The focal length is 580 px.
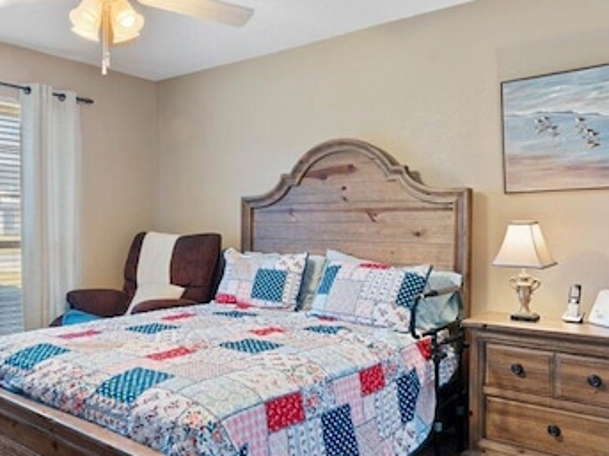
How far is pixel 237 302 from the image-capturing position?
366 centimetres

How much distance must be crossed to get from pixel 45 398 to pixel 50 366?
0.13m

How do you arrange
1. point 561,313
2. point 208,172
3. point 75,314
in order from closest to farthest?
point 561,313
point 75,314
point 208,172

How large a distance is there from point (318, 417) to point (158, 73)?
3609 millimetres

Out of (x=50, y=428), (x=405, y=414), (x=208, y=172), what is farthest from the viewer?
(x=208, y=172)

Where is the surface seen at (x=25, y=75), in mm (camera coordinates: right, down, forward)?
(-2020, -1105, 4027)

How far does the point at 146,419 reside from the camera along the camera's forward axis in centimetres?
171

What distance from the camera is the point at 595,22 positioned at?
123 inches

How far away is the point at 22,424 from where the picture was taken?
208 centimetres

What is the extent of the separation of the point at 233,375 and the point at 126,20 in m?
1.58

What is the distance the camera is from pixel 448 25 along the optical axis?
11.6ft

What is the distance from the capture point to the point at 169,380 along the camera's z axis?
1.90 meters

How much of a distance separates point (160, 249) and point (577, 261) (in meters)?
2.84

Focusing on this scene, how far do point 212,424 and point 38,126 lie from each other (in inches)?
123

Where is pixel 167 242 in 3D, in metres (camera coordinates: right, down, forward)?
(-1.08, 0.11, 4.45)

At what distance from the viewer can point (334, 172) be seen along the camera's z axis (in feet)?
12.8

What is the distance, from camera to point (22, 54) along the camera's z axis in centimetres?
401

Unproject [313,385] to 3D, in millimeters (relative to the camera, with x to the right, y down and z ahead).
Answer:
(26, 575, 2098)

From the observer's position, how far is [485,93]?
11.2 ft

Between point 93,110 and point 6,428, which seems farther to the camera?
point 93,110

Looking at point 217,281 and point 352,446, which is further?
point 217,281

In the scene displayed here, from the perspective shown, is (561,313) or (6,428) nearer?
(6,428)

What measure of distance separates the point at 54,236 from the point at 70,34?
1.41 metres
